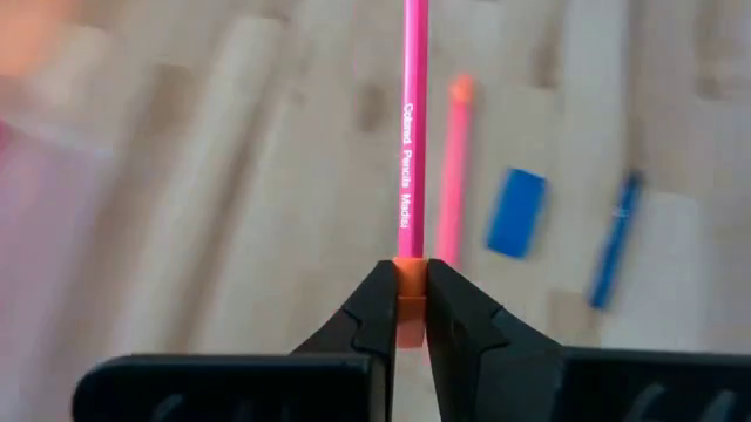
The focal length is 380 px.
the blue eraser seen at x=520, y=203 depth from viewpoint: 22.0 cm
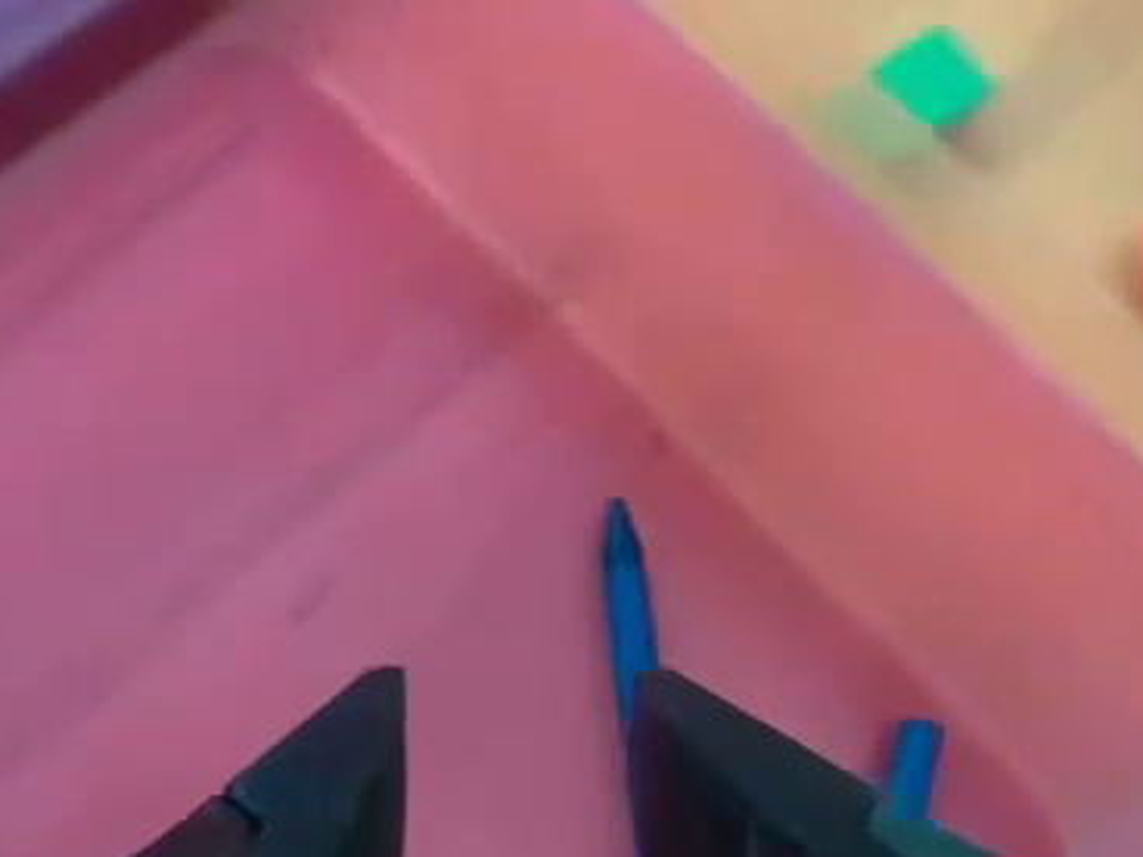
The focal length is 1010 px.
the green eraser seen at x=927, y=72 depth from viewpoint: 21.0 cm
